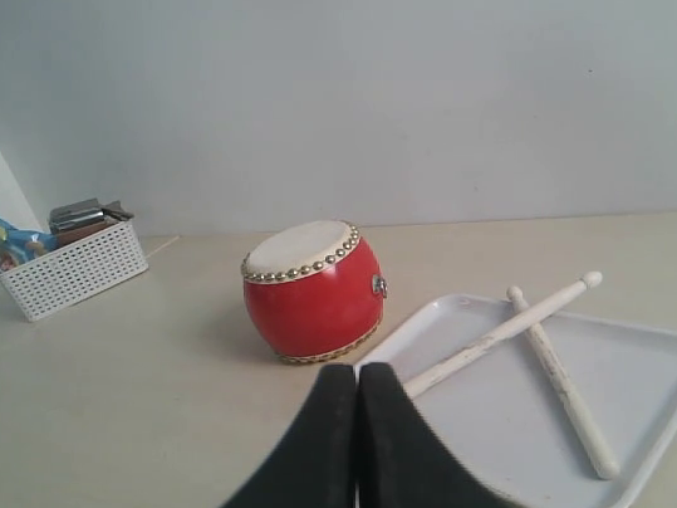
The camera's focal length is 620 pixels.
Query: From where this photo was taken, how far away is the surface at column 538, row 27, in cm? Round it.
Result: 64 cm.
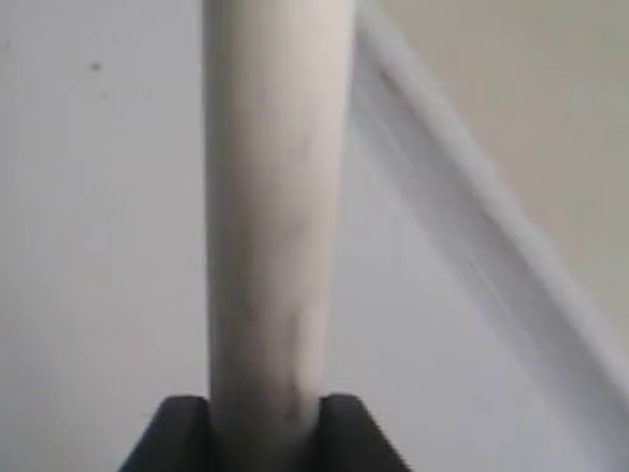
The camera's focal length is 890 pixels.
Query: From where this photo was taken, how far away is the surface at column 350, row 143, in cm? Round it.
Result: 22 cm.
